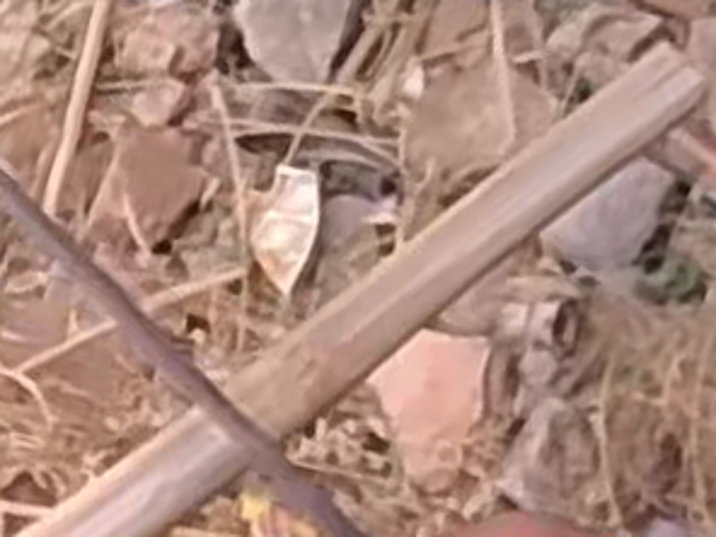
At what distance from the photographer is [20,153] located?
1003mm

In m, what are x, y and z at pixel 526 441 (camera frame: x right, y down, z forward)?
(0.082, 0.085, 0.863)

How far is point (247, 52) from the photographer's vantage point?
1.033 m

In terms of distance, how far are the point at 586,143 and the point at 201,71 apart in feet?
1.542

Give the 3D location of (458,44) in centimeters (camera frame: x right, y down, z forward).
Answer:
(5.9, -13.3, 104.3)

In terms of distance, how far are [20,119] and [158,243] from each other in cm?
12.9

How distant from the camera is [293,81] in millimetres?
1021

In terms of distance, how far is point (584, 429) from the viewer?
861 mm

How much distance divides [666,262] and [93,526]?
0.547m

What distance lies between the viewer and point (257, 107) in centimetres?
100.9

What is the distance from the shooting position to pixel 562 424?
0.863 meters

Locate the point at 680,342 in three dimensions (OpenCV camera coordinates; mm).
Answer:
(162, 37, 897)

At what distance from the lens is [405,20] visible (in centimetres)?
106.0

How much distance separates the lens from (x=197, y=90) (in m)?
1.013

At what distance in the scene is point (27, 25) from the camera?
105.6 cm
